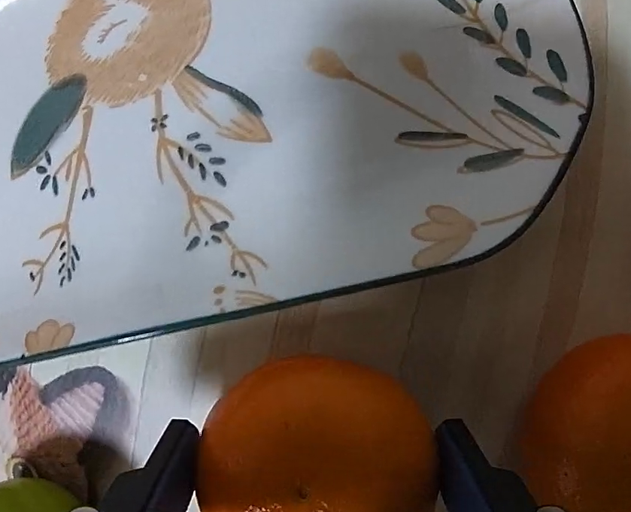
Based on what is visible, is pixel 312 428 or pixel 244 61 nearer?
pixel 312 428

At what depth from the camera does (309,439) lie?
3.49 inches

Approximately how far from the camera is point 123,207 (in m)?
0.122

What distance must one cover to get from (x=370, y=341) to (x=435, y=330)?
0.063 ft

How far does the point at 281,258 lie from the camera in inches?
4.57

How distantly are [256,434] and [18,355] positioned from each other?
7.5 cm

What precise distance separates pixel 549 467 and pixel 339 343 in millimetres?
68

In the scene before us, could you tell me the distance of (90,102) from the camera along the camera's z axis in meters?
0.125

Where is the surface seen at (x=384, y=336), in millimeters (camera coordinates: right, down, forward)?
(19, 22, 127)

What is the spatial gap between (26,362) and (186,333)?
49mm

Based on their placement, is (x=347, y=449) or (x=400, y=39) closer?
(x=347, y=449)

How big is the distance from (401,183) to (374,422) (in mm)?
62

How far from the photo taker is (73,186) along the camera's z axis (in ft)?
0.404

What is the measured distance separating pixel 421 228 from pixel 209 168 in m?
0.059

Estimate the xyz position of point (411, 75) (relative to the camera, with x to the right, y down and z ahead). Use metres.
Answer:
(0.027, -0.052, 0.122)

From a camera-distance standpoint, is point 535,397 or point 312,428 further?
point 535,397

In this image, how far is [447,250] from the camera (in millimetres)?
109

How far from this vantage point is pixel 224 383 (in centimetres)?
12.7

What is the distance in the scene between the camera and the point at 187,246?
120 millimetres

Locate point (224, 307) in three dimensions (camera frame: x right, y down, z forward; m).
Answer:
(-0.023, 0.013, 0.114)

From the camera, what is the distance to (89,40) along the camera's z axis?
126mm
